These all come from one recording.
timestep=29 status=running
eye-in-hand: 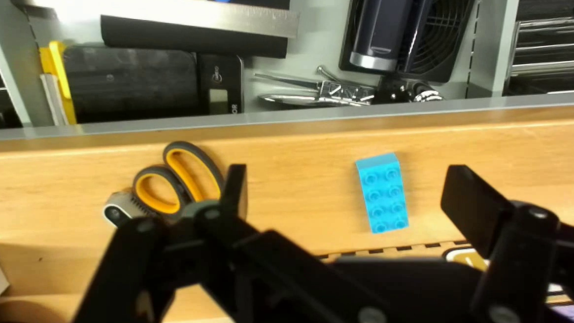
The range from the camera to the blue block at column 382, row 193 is 31.3 centimetres.
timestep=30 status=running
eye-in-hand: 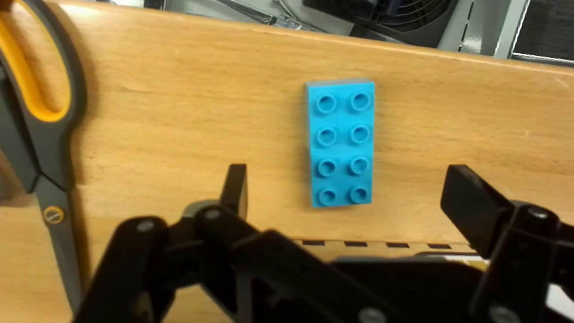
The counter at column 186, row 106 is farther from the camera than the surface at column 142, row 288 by 13.4 centimetres.
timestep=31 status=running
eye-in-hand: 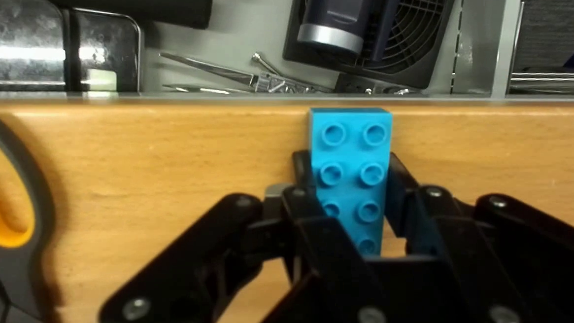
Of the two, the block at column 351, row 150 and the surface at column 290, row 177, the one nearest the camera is the block at column 351, row 150.
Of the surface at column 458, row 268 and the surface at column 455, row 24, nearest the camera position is the surface at column 458, row 268.
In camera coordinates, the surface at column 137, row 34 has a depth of 28.3 centimetres.
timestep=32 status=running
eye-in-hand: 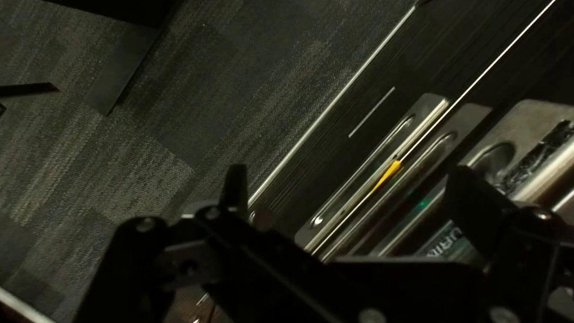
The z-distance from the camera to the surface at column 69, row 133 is 108.2 centimetres.
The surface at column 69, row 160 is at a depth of 110.0 centimetres.
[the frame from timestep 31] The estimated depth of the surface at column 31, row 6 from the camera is 25.4 centimetres.
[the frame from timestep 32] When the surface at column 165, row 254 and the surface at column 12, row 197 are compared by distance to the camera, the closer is the surface at column 165, row 254.
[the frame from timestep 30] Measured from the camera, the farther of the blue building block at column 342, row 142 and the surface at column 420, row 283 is the blue building block at column 342, row 142.
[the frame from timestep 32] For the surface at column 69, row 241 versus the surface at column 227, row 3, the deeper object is the surface at column 69, row 241.
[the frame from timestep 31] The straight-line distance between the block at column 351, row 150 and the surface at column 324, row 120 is 1.7 centimetres.
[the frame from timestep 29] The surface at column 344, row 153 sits 31.7 centimetres from the camera.
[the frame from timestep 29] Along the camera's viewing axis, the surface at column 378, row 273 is 9.2 centimetres out.
